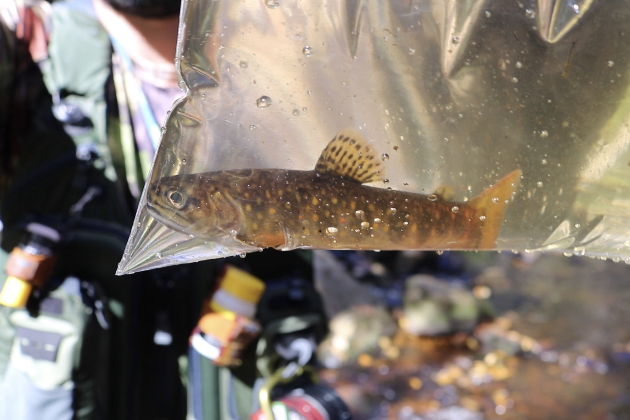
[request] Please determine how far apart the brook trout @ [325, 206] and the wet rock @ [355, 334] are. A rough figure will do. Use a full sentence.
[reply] The estimated distance from the wet rock @ [355, 334] to the brook trout @ [325, 206] is 1179 millimetres.
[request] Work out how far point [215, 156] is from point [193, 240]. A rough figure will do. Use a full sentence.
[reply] Taking depth into account, point [215, 156] and point [193, 240] are 43 millimetres apart.
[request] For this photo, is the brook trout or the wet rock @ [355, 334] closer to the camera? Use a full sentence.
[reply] In the comparison between the brook trout and the wet rock @ [355, 334], the closer to the camera is the brook trout.
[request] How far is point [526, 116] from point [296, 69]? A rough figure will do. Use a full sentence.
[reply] The segment joining point [526, 116] and point [296, 69] has a length of 114 millimetres.
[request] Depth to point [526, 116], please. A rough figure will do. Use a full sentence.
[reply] The estimated depth of point [526, 116] from the camera is 395 millimetres.
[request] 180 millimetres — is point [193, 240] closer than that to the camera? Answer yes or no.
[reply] no
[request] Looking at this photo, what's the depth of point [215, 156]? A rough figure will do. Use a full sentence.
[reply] In this image, the depth of point [215, 156] is roughly 379 millimetres.
